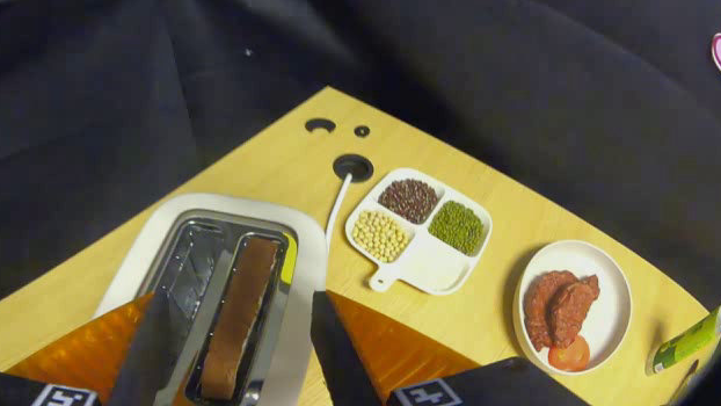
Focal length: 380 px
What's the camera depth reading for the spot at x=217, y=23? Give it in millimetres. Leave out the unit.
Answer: 649
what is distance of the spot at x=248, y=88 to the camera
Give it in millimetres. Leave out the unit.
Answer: 772
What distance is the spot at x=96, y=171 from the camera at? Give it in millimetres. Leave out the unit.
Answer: 652
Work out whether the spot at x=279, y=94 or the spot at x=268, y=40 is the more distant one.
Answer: spot at x=279, y=94
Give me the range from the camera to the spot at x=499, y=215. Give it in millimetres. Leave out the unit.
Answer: 485
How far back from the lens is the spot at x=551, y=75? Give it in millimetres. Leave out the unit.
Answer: 442
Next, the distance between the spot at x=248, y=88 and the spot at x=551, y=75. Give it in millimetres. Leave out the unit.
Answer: 618
